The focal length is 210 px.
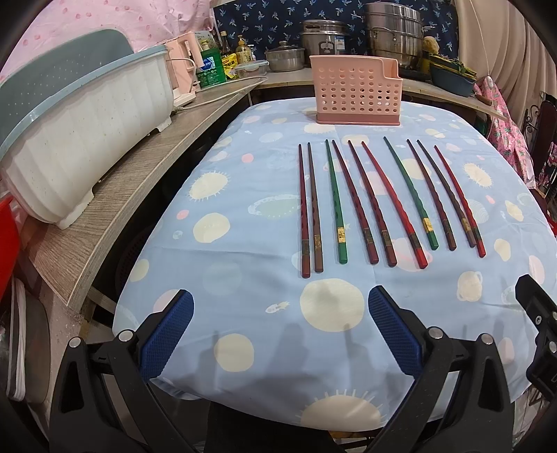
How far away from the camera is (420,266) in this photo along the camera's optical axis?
0.170 meters

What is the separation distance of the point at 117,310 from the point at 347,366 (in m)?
0.249

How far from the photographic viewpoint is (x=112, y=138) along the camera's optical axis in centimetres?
24.1

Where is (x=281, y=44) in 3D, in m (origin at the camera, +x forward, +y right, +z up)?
(0.714, 0.007, 0.827)

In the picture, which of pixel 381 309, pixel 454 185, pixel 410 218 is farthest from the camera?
pixel 454 185

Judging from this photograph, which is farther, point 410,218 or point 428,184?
point 428,184

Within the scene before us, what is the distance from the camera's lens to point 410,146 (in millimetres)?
304

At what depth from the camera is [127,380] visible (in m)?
0.040

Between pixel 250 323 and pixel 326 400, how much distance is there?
90mm

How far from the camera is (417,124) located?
367mm

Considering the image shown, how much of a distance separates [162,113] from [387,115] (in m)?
0.460

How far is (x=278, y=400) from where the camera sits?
0.119m

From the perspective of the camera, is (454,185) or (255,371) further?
(454,185)

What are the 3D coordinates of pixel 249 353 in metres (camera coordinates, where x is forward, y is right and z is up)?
(0.148, -0.024, -0.102)

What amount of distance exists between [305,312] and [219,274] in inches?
3.64

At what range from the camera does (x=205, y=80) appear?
647 millimetres

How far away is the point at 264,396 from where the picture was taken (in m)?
0.123
